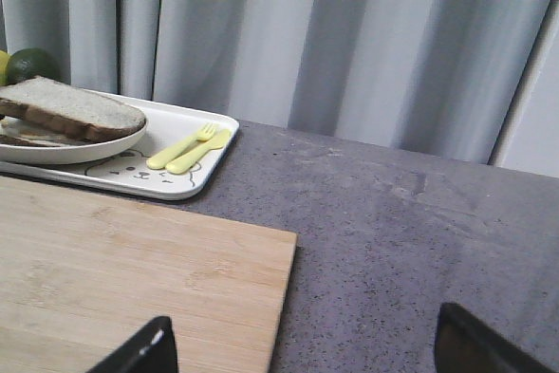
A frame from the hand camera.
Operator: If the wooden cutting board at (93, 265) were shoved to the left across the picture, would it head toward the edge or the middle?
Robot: the edge
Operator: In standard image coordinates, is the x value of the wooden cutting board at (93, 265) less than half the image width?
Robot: yes
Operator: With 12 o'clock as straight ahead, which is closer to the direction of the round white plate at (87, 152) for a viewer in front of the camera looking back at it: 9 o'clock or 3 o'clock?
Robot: 3 o'clock
